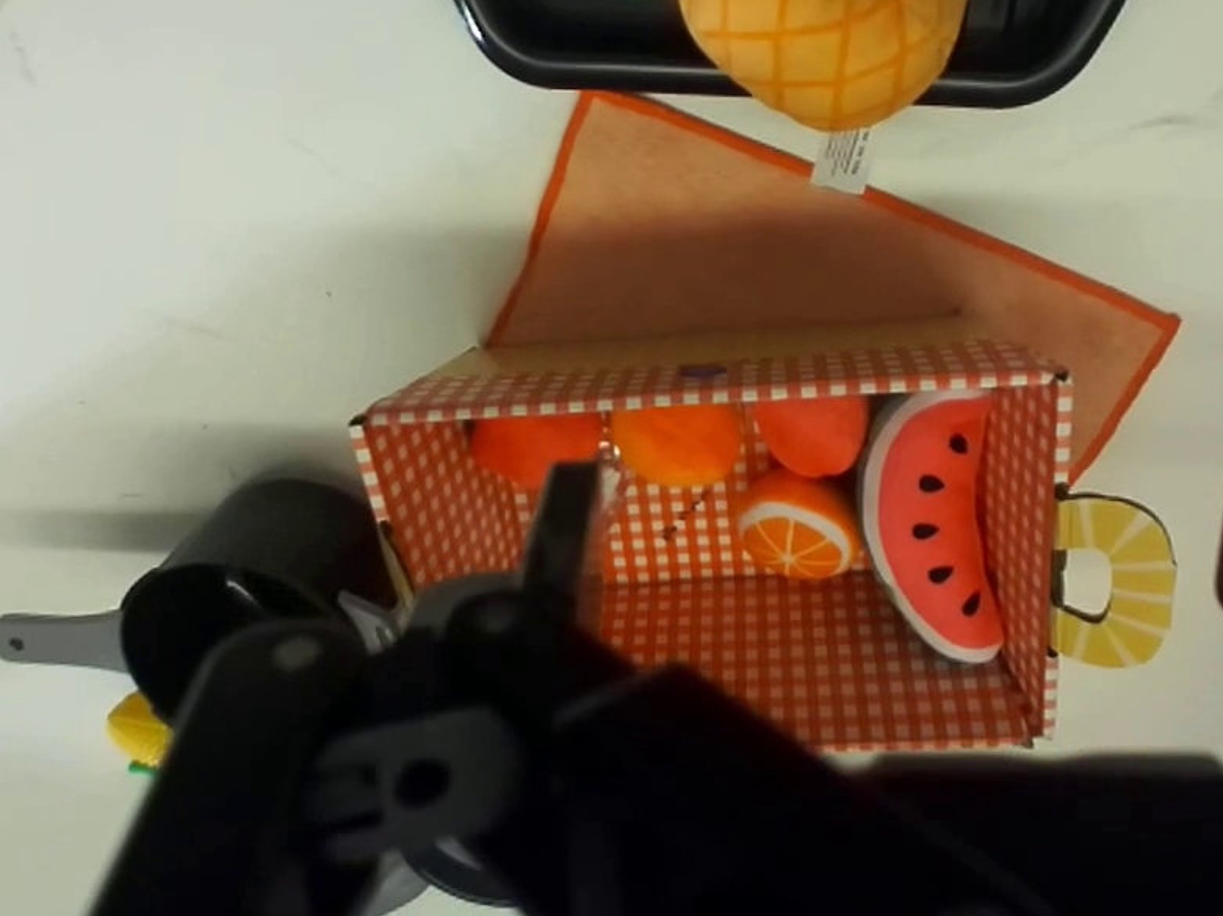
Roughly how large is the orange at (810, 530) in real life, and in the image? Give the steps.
Actual size ~ 5.6 cm
Endpoints: (738, 507), (860, 547)
Size in the image = sqrt((860 - 738)**2 + (547 - 507)**2) = 128 px
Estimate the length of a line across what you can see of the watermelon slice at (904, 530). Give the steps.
Actual size ~ 4.7 cm
Endpoints: (864, 533), (978, 526)
Size in the image = sqrt((978 - 864)**2 + (533 - 526)**2) = 114 px
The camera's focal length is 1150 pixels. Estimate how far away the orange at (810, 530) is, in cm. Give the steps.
Depth = focal length * actual size / size in the image = 1150 * 5.6 / 128 = 50.3 cm
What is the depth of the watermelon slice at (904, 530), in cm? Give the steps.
Depth = focal length * actual size / size in the image = 1150 * 4.7 / 114 = 47.4 cm
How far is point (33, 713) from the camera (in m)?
0.659
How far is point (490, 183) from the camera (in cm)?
49.4
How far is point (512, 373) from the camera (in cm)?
47.2
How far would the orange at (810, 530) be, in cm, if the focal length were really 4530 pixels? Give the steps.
Depth = focal length * actual size / size in the image = 4530 * 5.6 / 128 = 198.2 cm
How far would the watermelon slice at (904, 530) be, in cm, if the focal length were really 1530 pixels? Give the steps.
Depth = focal length * actual size / size in the image = 1530 * 4.7 / 114 = 63.1 cm
